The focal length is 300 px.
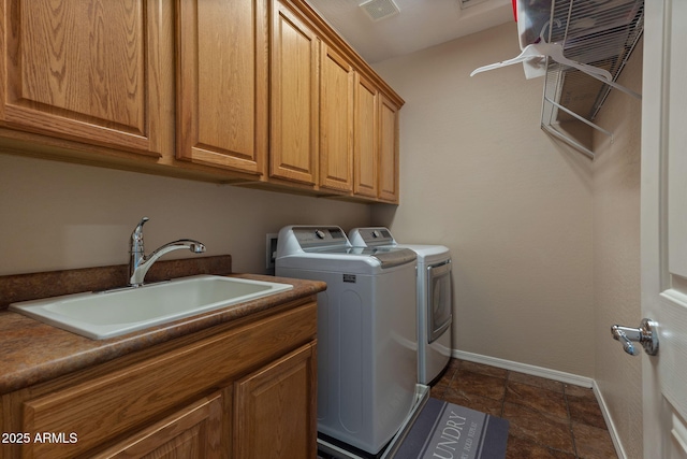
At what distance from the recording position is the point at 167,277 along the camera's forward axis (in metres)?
1.28

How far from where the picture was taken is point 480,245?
2414 mm

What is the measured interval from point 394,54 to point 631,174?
213 cm

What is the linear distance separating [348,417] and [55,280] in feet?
4.28

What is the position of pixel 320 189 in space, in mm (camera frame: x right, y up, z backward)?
(-137, 236, -1767)

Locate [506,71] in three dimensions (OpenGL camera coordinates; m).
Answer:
(1.26, 1.22, -2.30)

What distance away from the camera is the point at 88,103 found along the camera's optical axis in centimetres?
83

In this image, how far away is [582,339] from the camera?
6.82 ft

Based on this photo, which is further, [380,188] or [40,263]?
[380,188]

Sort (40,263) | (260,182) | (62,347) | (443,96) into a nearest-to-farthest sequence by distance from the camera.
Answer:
(62,347), (40,263), (260,182), (443,96)

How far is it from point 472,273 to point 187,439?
2.24 m

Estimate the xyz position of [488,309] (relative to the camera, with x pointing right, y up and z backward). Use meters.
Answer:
(1.17, -0.64, -2.39)

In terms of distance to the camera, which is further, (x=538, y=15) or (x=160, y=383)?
(x=538, y=15)

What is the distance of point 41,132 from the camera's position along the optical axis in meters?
0.76

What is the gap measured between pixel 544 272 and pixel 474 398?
1039mm

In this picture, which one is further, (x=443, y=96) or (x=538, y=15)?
(x=443, y=96)

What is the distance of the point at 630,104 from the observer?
50.4 inches

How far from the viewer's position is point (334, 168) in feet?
6.03

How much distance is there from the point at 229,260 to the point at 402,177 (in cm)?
178

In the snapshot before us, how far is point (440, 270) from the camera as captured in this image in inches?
83.8

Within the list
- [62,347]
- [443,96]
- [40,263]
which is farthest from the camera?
[443,96]

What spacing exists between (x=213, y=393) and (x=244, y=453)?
235mm

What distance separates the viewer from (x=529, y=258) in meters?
2.24
